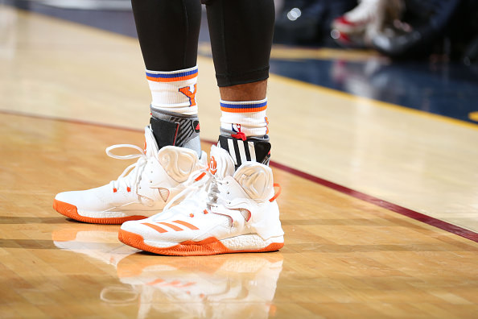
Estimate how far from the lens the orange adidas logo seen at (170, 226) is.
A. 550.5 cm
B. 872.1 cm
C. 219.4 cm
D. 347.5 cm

C. 219.4 cm

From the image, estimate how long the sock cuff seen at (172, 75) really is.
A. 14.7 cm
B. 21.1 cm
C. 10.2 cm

C. 10.2 cm

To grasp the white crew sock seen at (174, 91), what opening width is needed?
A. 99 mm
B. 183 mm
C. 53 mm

A. 99 mm

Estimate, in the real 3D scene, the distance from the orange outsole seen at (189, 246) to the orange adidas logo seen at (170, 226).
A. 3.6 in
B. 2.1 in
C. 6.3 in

B. 2.1 in

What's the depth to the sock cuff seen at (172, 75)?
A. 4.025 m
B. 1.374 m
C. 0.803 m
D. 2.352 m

D. 2.352 m

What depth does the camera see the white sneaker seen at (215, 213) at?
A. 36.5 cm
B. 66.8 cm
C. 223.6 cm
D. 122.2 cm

C. 223.6 cm

